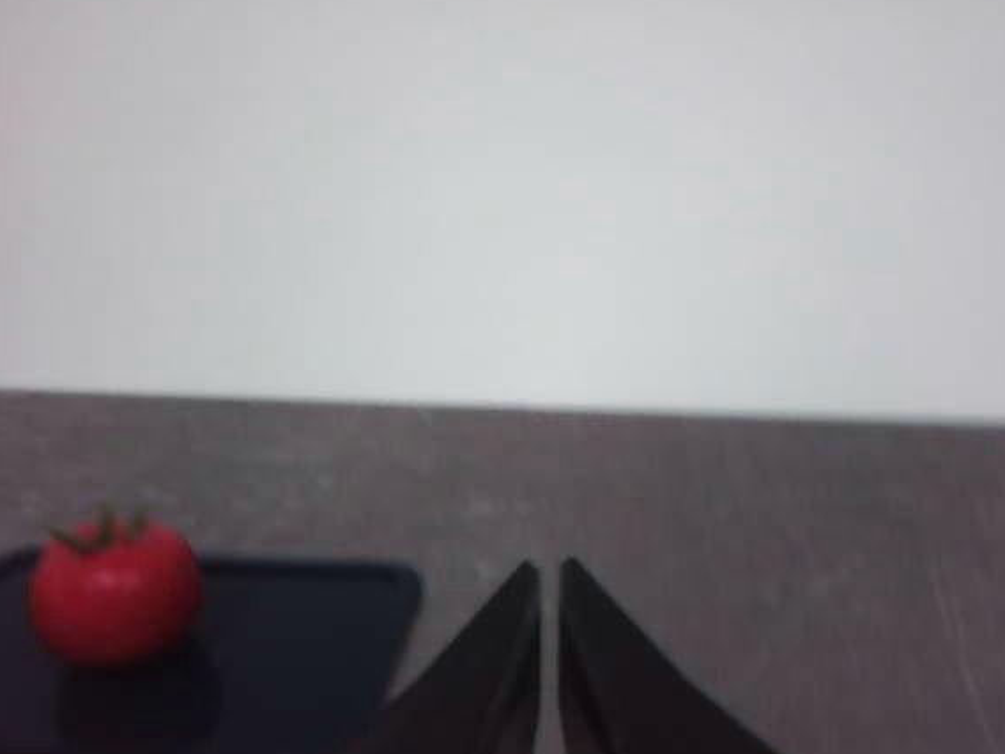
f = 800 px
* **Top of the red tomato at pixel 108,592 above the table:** 69 millimetres.
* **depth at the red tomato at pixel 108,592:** 386 millimetres.
